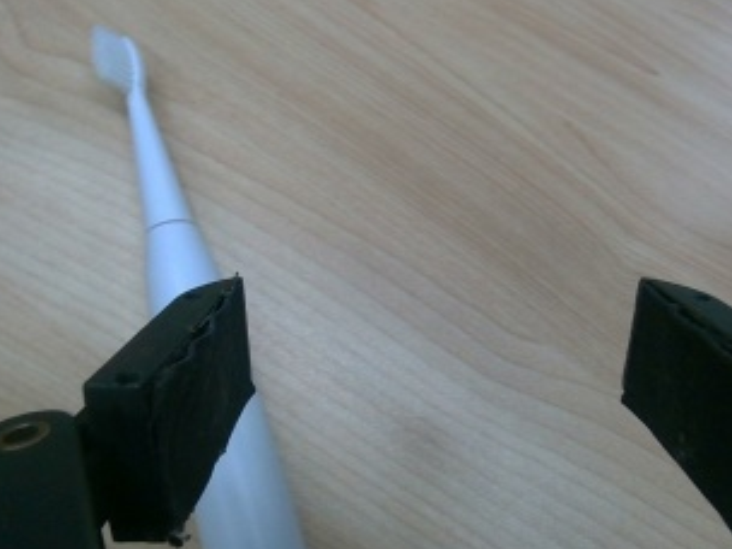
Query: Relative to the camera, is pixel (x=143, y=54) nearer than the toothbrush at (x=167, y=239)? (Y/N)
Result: N
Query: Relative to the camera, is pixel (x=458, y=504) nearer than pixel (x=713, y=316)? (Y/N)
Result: N
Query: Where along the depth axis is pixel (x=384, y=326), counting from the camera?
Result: Approx. 18.0 centimeters
